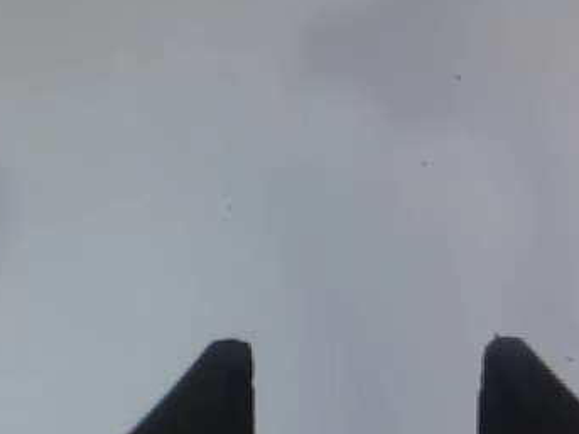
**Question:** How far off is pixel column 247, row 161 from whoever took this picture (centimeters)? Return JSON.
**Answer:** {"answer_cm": 33.4}

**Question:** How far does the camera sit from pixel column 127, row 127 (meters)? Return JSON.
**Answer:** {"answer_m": 0.331}

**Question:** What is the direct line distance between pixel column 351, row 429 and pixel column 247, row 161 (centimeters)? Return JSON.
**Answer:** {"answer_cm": 11.4}

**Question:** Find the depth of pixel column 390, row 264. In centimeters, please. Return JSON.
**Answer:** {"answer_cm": 33.6}

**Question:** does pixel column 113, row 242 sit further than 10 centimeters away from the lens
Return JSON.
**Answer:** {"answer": true}

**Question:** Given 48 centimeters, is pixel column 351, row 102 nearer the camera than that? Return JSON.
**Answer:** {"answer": true}

